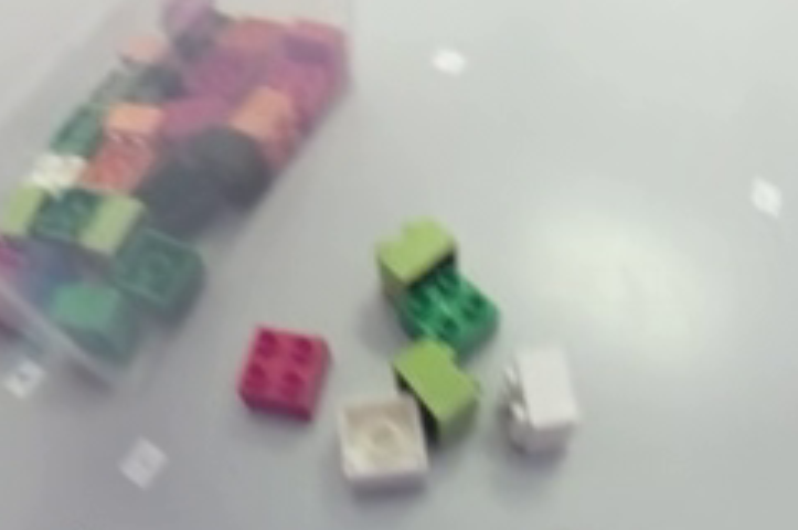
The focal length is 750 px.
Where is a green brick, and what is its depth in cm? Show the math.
Pixel: (438, 382)
Edge pixels: (415, 346), (464, 429)
Apparent size = sqrt((464 - 415)^2 + (429 - 346)^2) = 96 px
Real size ≈ 3.8 cm
Distance from the camera = focal length * real size / apparent size = 750 * 3.8 / 96 = 29.7 cm
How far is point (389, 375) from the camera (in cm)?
32.9
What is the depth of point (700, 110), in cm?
37.3
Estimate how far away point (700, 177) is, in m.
0.35
